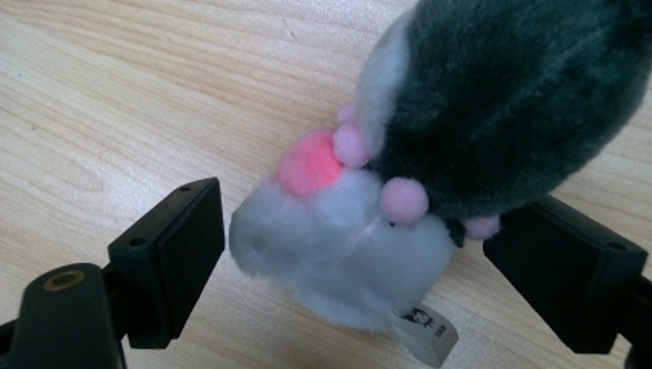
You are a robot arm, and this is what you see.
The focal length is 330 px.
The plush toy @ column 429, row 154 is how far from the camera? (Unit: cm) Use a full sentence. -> The z-distance from the camera to the plush toy @ column 429, row 154 is 6.7 centimeters.
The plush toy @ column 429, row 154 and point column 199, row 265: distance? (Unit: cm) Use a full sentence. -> The direct distance between the plush toy @ column 429, row 154 and point column 199, row 265 works out to 6.0 centimeters.
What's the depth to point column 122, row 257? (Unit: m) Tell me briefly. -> Point column 122, row 257 is at a depth of 0.064 meters.
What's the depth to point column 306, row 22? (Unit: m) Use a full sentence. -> Along the camera's viewing axis, point column 306, row 22 is 0.119 meters out.
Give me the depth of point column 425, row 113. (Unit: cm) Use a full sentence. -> From where the picture was taken, point column 425, row 113 is about 6.5 centimeters away.
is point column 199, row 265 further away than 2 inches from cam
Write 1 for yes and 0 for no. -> 1
